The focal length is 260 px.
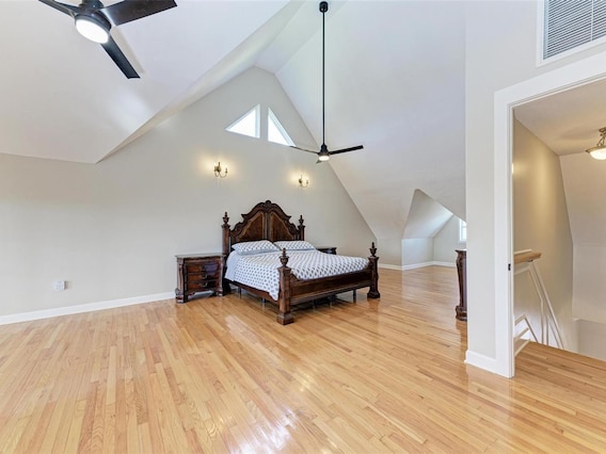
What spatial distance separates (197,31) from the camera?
7.07 feet

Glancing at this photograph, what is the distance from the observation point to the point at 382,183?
237 inches

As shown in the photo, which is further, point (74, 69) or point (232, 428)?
point (74, 69)

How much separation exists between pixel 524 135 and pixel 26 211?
592cm

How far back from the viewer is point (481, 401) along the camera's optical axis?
1.74 m

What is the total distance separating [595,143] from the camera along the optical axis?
3.00 metres

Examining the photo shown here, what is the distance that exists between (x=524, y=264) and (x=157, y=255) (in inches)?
195

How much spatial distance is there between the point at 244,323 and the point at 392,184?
4.33m

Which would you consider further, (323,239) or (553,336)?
(323,239)

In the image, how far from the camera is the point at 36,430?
1.58 metres

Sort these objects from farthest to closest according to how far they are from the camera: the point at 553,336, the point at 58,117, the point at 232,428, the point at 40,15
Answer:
the point at 553,336 → the point at 58,117 → the point at 40,15 → the point at 232,428

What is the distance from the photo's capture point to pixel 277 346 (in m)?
2.63

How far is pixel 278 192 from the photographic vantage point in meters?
5.83

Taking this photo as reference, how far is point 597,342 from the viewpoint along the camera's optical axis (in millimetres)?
3944

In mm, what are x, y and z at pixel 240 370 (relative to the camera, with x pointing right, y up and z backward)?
(-519, -1197, -2201)

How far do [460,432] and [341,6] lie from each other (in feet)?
16.4

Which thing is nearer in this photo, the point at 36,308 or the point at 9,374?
the point at 9,374

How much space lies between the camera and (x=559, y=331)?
357 cm

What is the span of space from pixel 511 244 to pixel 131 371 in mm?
3222

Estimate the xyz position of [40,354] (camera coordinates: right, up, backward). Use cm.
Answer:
(-249, -121, -253)

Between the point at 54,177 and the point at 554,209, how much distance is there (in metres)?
6.77

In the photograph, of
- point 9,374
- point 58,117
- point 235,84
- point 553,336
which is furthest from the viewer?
point 235,84

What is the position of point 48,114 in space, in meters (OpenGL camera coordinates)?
(-2.66, 1.18, -2.80)
